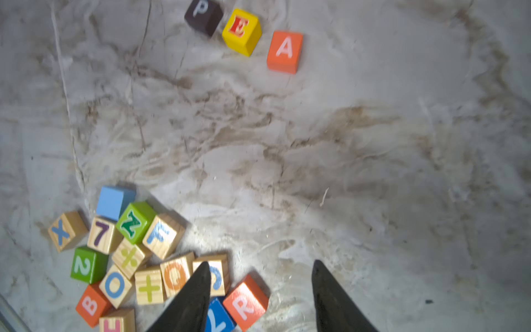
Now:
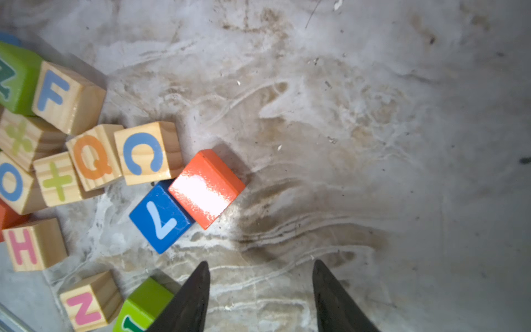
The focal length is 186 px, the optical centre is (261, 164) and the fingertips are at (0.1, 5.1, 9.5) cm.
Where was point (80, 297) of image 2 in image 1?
out of view
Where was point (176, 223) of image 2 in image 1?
[225, 326]
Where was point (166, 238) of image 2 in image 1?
out of view
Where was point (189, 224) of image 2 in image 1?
[233, 327]
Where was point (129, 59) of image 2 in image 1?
[203, 213]
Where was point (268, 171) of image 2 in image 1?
[283, 291]
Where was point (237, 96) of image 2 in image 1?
[266, 244]
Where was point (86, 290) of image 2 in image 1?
out of view
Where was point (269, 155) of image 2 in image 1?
[283, 281]
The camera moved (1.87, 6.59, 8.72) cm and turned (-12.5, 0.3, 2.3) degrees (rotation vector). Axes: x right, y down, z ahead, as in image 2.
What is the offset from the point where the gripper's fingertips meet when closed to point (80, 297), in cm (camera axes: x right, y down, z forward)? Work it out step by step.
Same point in image 1: out of view, so can't triangulate
Depth ≈ 12.4 cm
Right of the camera ≈ -12.1 cm
Down from the camera ≈ 8.2 cm
From the fingertips = (right, down, depth) - fingertips = (-12.1, 8.2, 12.4) - (0.1, 5.1, 9.5) = (-12.2, 3.1, 2.9) cm
Between the fingers? no
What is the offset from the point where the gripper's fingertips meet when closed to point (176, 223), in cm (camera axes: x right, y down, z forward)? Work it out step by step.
Same point in image 1: (225, 326)
Lens distortion: small
With the camera's turn undone = (225, 326) rotated by (12.5, -0.3, -2.3) degrees = (234, 266)
Parallax in x = 234 - 176 = 58 px
Pixels from centre = 234 - 261 = -27 px
Depth = (focal length × move right - pixels from centre × move ahead) / parallax = (186 × 1.87 - (-27) × 8.72) / 58 = (347.82 - (-235.44)) / 58 = 583.26 / 58 = 10.1 cm
Right of the camera ≈ -4.6 cm
Down from the camera ≈ 3.0 cm
From the fingertips = (right, down, depth) - fingertips = (-4.6, 3.0, 10.1) - (0.1, 5.1, 9.5) = (-4.7, -2.1, 0.6) cm
Between the fingers? maybe
